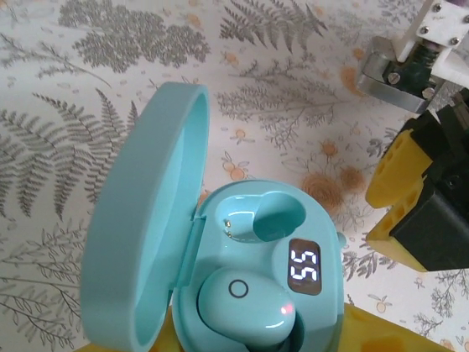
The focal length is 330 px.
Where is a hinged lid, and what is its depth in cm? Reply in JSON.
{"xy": [139, 230], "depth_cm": 5.1}
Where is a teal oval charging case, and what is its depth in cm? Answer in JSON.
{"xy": [190, 244], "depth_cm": 8.2}
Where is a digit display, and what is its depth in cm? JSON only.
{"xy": [304, 254], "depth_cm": 8.3}
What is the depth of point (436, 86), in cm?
16.4
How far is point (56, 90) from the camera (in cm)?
24.6
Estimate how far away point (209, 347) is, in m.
0.065
